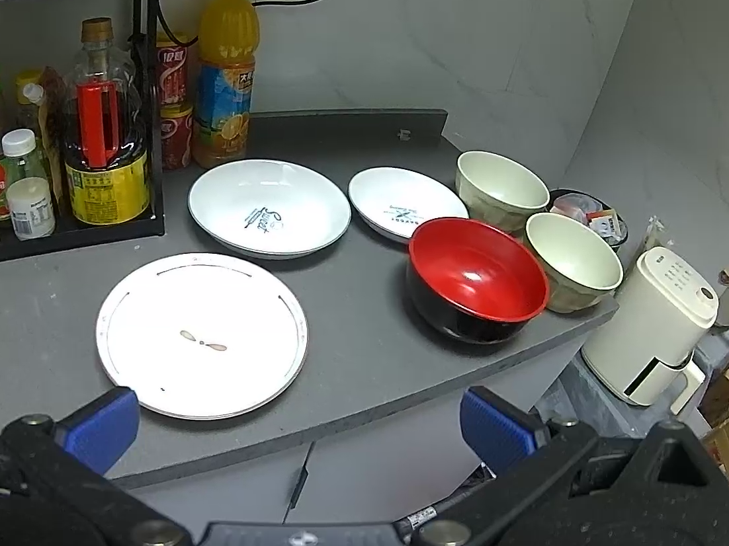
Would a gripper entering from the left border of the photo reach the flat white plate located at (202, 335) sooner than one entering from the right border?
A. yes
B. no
A. yes
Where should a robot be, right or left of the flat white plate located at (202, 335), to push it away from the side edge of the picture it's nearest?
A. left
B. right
A. left
